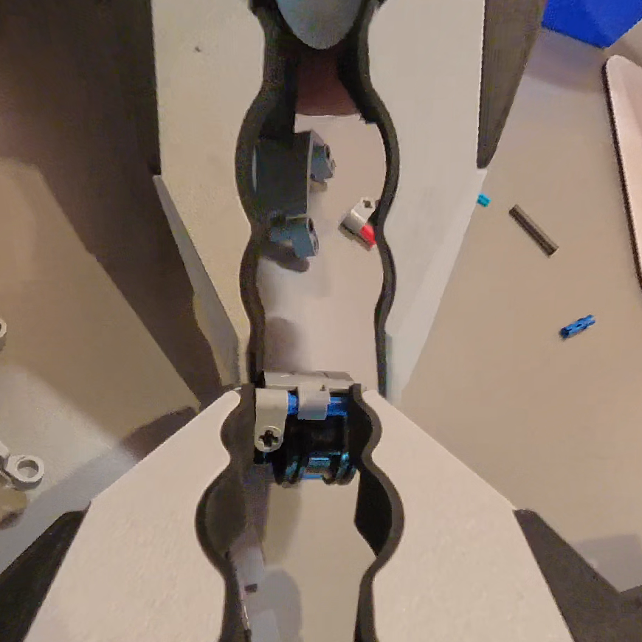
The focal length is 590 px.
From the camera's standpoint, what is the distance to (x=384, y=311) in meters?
0.16

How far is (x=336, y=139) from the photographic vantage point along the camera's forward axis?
0.29 m

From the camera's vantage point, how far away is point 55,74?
0.757 feet

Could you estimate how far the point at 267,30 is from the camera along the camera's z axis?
0.478ft

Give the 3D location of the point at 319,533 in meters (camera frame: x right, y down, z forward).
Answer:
(-0.001, 0.071, 0.184)

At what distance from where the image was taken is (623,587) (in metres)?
0.23

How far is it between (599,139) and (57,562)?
1.371 feet

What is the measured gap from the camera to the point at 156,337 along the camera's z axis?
0.20m

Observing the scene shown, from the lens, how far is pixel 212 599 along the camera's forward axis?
0.07 m

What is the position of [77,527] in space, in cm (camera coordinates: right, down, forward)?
(-3.7, 3.2, 8.4)

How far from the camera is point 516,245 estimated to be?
31.5cm

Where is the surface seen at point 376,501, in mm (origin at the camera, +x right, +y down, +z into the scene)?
(9, 32, 98)

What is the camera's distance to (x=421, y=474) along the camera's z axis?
99 millimetres
